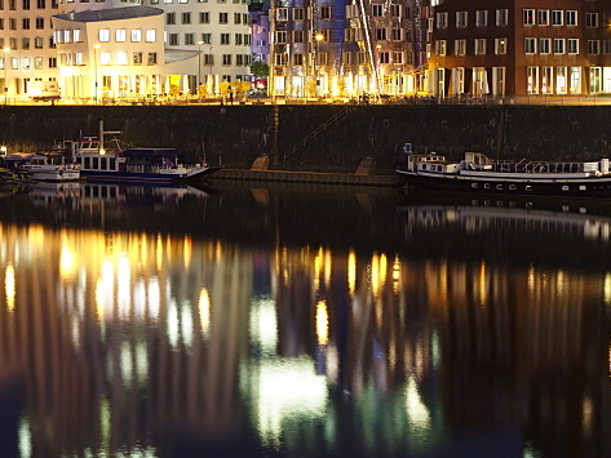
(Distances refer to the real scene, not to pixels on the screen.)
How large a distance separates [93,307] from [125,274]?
8.19 metres

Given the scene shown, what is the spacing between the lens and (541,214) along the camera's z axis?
80782 mm

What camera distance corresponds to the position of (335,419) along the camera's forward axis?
36.4m

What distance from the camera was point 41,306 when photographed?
52.6 m

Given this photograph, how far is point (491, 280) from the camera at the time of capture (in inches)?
2255

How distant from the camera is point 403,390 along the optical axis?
39.6 m

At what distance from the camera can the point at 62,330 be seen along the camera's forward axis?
47857 mm

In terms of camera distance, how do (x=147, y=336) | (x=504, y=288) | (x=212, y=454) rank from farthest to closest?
(x=504, y=288), (x=147, y=336), (x=212, y=454)

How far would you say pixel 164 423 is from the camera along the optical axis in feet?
118

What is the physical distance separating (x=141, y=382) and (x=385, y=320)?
11.9 meters

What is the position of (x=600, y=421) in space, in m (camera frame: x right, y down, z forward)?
(7.61, 4.96, 36.19)

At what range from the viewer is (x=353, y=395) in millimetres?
39092

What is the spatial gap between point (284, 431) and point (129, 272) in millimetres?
26777

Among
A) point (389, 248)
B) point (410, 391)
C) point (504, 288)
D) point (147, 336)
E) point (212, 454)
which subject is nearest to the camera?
point (212, 454)

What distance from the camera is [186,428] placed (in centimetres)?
3558

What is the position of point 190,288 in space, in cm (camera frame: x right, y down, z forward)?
(-476, 246, 5666)

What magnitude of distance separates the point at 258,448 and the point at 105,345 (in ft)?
42.3

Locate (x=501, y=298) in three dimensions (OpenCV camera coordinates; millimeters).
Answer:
(7537, 2667, 53319)

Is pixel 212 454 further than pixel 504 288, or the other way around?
pixel 504 288

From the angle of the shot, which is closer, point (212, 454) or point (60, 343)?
point (212, 454)

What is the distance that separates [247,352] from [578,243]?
2862 centimetres

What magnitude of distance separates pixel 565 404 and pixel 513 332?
9291 mm

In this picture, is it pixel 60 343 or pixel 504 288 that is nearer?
pixel 60 343
